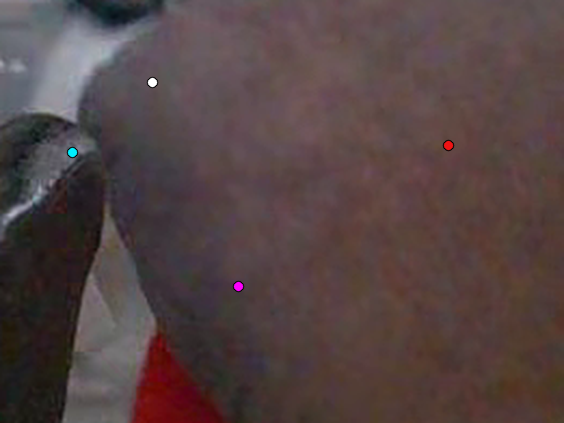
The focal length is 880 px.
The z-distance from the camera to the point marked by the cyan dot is 9.3 centimetres.
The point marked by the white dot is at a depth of 39.7 centimetres.
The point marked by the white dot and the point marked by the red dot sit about 13.7 centimetres from each other.
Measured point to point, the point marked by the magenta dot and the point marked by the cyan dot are 25.8 centimetres apart.
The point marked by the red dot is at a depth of 35.9 centimetres.
